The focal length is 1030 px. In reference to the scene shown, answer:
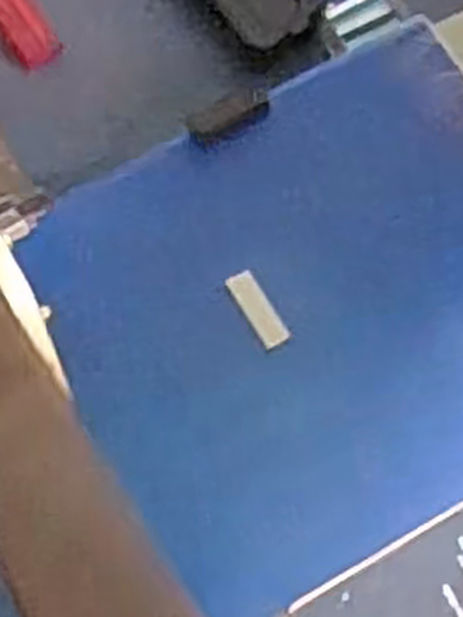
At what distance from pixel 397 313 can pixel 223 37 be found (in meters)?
0.168

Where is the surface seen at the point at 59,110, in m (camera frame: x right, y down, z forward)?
(-0.084, -0.096, 0.515)

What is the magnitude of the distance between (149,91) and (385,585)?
0.264 meters

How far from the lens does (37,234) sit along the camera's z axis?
47.1cm

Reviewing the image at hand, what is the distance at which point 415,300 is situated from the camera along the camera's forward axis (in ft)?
1.591

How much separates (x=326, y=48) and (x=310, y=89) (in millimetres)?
29

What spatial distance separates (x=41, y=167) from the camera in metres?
0.489

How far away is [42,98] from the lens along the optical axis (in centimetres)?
51.8

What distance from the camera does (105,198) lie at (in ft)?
1.602

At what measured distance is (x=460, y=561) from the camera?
1.493 feet

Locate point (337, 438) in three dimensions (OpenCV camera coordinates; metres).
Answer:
(0.048, 0.060, 0.469)

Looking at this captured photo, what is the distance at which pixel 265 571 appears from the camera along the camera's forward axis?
1.451 ft

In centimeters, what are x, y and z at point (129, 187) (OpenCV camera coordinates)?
(-4.8, -5.6, 49.3)

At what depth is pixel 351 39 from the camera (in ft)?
1.759

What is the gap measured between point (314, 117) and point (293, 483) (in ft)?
0.583

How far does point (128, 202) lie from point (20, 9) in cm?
12.6

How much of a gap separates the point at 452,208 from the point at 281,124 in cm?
9.1

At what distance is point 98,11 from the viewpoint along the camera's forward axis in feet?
1.778
